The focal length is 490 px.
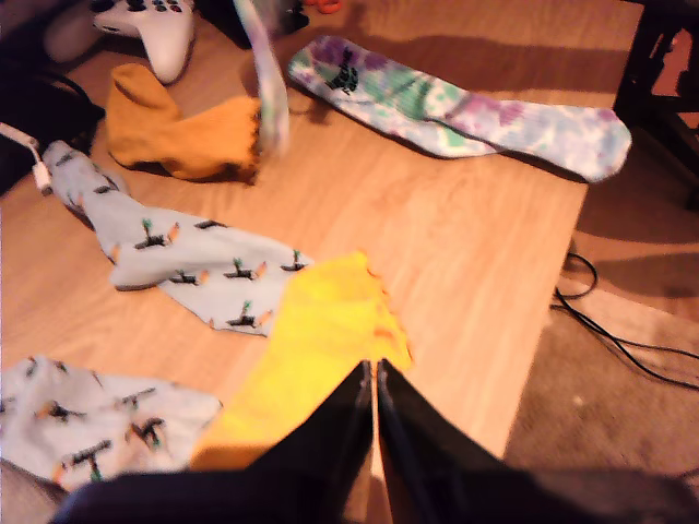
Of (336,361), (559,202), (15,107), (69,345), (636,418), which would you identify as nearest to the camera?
(336,361)

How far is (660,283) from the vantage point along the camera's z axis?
1260 millimetres

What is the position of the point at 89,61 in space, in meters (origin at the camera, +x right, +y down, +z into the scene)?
(-0.288, -0.222, 0.534)

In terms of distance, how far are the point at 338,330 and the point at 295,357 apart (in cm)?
3.0

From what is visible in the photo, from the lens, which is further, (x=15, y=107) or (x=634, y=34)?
(x=634, y=34)

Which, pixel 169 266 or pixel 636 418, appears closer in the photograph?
pixel 169 266

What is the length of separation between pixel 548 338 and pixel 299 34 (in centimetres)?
90.7

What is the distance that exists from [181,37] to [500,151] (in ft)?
1.117

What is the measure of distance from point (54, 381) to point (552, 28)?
1.939ft

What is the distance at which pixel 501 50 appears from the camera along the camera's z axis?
54.1 cm

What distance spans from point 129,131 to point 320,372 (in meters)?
0.301

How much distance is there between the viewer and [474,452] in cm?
8.4

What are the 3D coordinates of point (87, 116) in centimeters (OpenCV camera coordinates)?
(-25.5, -14.4, 47.1)

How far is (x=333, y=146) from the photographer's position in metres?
0.455

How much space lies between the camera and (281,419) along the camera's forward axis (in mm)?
282

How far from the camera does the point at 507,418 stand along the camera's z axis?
0.309 metres

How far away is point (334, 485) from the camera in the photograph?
79 mm

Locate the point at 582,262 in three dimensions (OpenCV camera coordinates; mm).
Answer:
(592, -14, 1302)

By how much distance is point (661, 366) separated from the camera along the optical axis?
112.1 cm

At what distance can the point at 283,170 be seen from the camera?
0.437 metres

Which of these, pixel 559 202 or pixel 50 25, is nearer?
pixel 559 202

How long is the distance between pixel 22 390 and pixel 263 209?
209 millimetres

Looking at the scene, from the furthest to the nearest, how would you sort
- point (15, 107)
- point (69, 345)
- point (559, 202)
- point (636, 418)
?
point (636, 418) > point (15, 107) > point (559, 202) > point (69, 345)
